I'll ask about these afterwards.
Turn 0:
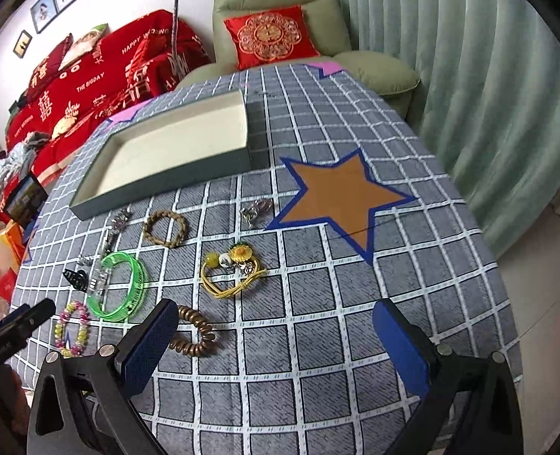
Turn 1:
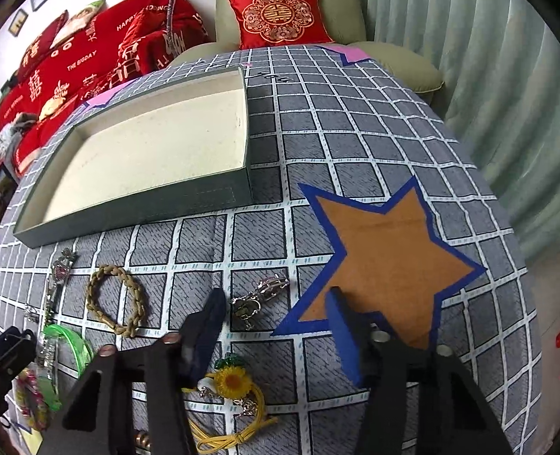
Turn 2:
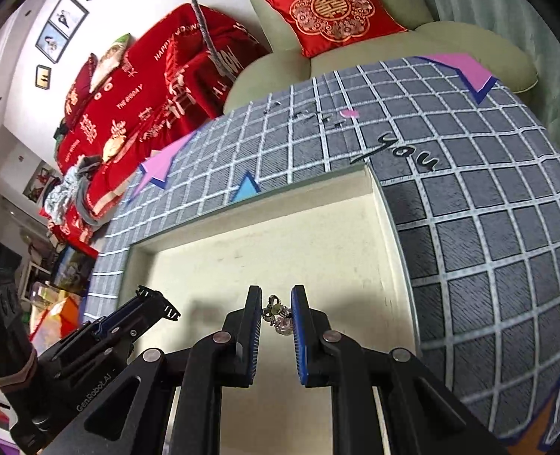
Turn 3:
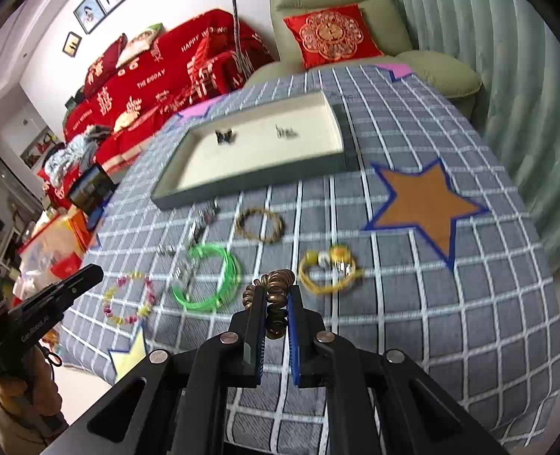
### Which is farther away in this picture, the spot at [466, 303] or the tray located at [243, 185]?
The tray located at [243, 185]

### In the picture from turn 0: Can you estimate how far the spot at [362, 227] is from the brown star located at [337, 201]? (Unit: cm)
Roughly 3.9 centimeters

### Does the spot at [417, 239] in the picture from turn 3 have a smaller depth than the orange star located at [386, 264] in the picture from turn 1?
No

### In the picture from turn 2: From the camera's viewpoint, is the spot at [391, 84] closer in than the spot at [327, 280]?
No

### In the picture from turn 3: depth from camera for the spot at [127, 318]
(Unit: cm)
Roughly 23.9 centimeters

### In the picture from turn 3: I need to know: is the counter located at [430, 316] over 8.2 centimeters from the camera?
Yes

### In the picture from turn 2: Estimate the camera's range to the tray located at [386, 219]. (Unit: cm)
Roughly 14.0 centimeters

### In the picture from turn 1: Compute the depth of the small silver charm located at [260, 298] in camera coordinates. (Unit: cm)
Roughly 12.5 centimeters

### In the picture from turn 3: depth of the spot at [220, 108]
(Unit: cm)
Roughly 54.7 centimeters

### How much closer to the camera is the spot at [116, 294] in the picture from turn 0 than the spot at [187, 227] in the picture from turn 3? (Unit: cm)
11.0 centimeters

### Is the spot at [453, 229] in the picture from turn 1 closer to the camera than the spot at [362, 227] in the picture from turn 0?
Yes

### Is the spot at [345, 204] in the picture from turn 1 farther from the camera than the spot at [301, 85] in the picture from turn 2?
No

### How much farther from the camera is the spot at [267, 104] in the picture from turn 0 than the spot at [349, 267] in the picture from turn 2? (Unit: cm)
21.9 centimeters

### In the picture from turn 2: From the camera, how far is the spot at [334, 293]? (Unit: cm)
Roughly 15.2 centimeters

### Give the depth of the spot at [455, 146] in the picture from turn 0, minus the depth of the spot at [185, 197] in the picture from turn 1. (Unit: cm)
45.6 centimeters

